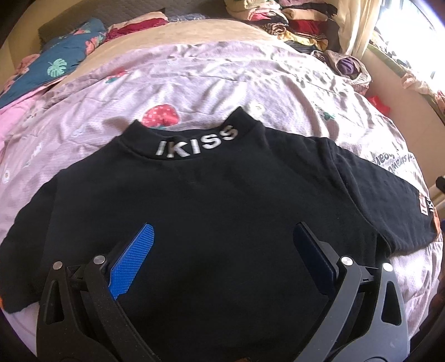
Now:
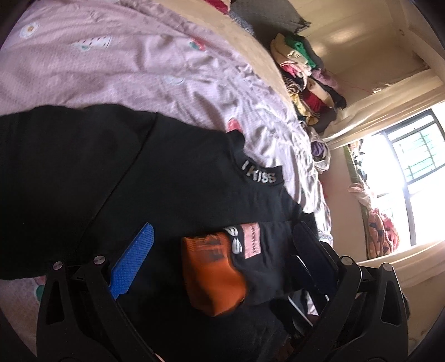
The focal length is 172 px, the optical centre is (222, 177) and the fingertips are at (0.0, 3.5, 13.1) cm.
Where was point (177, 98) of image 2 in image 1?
[84, 142]
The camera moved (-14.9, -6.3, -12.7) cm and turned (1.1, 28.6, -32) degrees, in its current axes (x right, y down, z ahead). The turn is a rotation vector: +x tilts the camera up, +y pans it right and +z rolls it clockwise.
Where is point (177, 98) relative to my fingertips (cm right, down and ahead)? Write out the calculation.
In image 1: (84, 142)
Lens distortion: too large to triangulate
Depth by eye ≈ 21.4 cm
Right of the camera ≈ -6.1 cm
Down from the camera ≈ -10.9 cm
Offset = (right, down, depth) - fingertips = (-6.1, -10.9, 21.4) - (0.0, 3.5, 13.1) = (-6.1, -14.4, 8.3) cm
Would closing now pinch that exact spot? no
